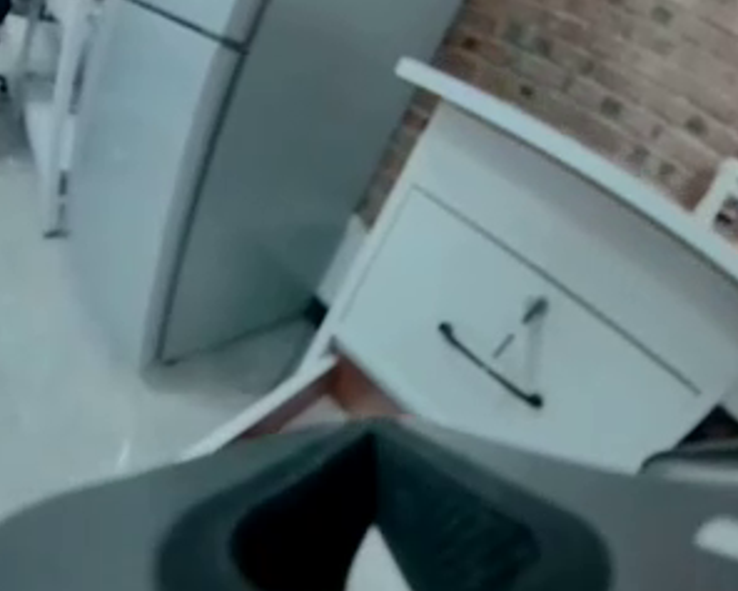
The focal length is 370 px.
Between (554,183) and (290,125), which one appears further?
(290,125)

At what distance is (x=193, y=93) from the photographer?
1.390ft

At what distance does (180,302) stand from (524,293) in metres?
0.606

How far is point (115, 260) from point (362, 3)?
0.655 m

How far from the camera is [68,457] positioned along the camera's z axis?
0.558m

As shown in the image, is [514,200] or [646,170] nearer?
[514,200]

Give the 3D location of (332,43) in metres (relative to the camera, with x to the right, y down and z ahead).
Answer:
(-0.058, -0.402, 0.517)

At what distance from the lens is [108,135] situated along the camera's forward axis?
0.588 meters

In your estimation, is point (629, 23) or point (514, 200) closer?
point (514, 200)

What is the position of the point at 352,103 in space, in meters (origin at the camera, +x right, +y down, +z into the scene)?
(-0.031, -0.368, 0.660)

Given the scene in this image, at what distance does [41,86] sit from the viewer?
106.3cm

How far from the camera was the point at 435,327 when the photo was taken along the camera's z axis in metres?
0.352

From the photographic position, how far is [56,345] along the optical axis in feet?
2.225

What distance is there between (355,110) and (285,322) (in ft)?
1.979

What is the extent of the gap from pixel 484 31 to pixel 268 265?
2.451 ft

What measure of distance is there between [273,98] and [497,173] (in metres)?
0.395

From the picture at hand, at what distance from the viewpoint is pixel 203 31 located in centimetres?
39.7

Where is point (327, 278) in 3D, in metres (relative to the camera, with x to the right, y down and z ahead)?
(-0.119, -0.049, 1.083)

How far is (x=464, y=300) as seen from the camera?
1.081 ft

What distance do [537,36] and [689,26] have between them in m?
0.329

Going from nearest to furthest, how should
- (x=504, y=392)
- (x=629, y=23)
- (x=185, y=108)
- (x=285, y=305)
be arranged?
(x=504, y=392)
(x=185, y=108)
(x=629, y=23)
(x=285, y=305)

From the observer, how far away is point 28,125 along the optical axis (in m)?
0.911

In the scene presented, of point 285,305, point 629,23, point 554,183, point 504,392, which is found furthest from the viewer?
point 285,305
